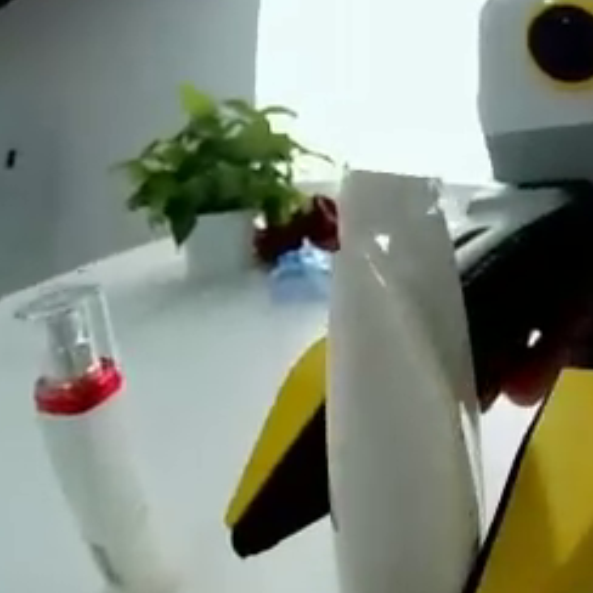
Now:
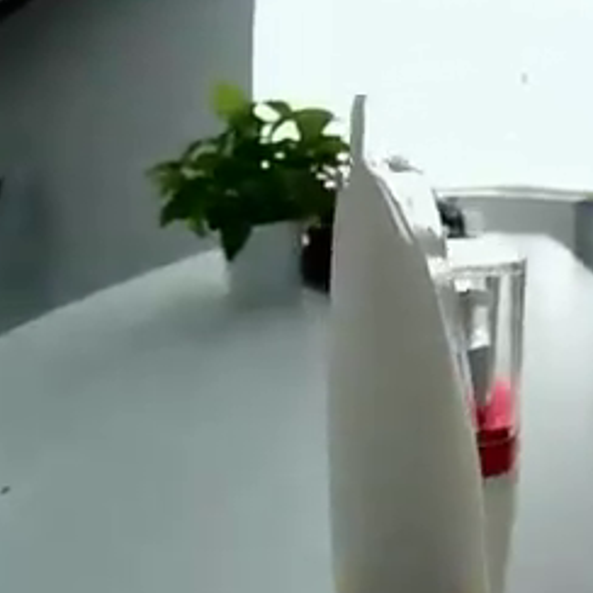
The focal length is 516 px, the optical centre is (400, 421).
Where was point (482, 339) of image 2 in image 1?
[87, 338]
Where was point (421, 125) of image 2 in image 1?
[416, 113]
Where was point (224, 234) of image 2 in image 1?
[173, 223]
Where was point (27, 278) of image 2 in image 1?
[38, 243]
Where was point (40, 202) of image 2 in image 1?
[52, 172]
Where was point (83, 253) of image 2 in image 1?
[91, 222]
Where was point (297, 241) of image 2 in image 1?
[250, 227]
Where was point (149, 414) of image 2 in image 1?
hidden
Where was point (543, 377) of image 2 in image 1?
hidden
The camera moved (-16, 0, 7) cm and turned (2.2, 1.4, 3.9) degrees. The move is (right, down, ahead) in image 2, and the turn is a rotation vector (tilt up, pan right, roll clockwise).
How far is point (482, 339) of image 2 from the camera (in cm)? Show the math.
Same point in image 1: (87, 338)
Lens distortion: too large to triangulate
Depth: about 11.7 cm
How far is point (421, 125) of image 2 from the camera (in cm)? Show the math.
Same point in image 1: (416, 113)
Lens distortion: too large to triangulate
Depth: about 191.3 cm
